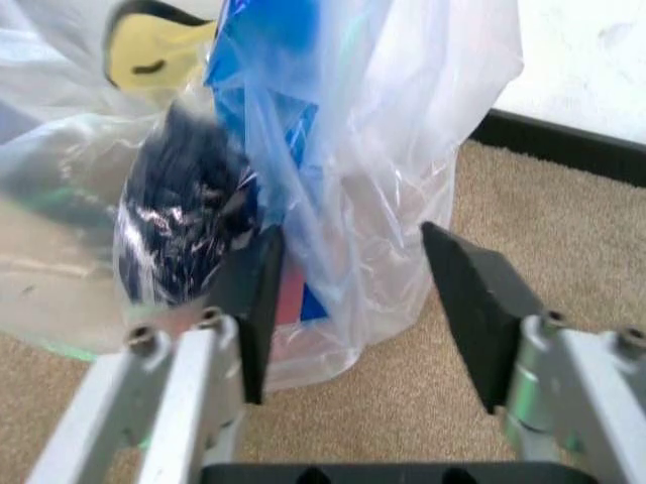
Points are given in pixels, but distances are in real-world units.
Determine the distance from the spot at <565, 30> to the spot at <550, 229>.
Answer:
Around 21.6 cm.
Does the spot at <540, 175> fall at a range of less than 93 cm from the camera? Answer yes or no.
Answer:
Yes
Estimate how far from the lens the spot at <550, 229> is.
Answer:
It's 46.2 cm away.
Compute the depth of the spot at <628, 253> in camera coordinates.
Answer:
Its depth is about 44.9 cm.
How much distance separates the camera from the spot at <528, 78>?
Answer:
Close to 51.8 cm.
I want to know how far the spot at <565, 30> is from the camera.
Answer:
About 46.6 cm.
